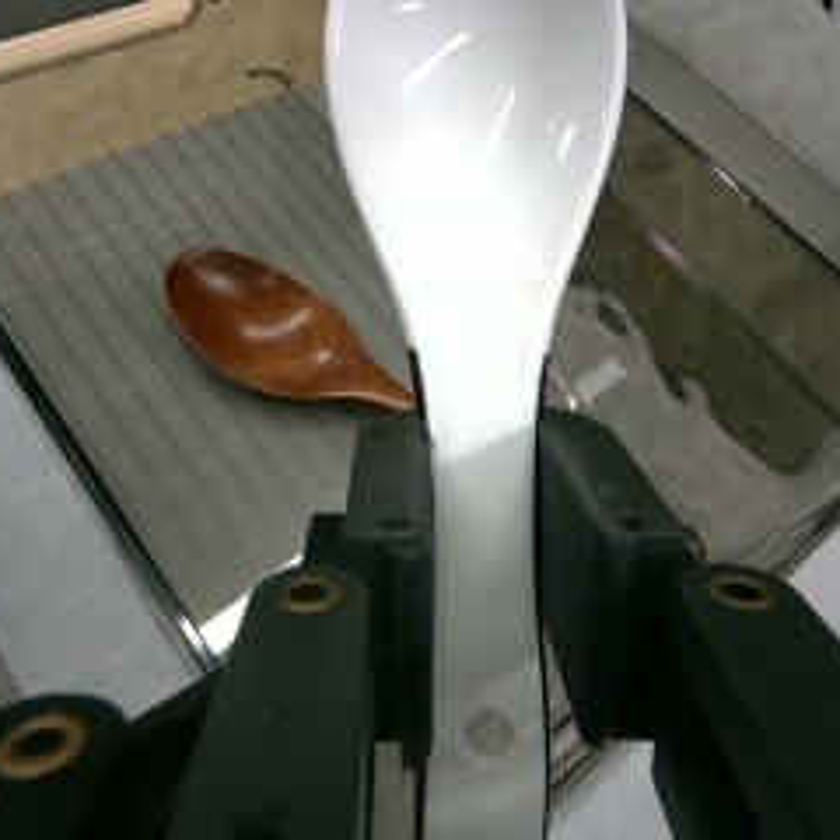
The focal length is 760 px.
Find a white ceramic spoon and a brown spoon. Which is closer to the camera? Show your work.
White ceramic spoon: pixel (474, 82), depth ~ 9.2 cm
Brown spoon: pixel (253, 320), depth ~ 22.9 cm
Compare the depths: 9.2 < 22.9
Answer: white ceramic spoon
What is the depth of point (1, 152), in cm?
25.3
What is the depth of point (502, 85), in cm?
9.3
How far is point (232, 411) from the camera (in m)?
0.236
